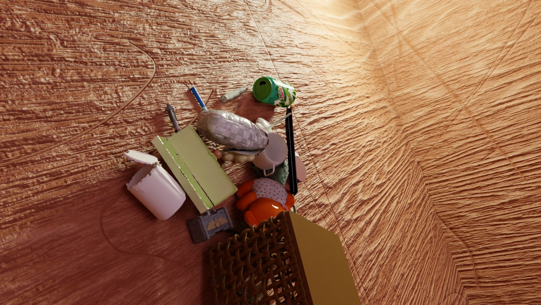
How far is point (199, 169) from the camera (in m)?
0.81
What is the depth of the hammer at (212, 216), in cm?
88.9
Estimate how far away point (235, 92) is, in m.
1.15
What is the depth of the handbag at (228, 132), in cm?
97.6
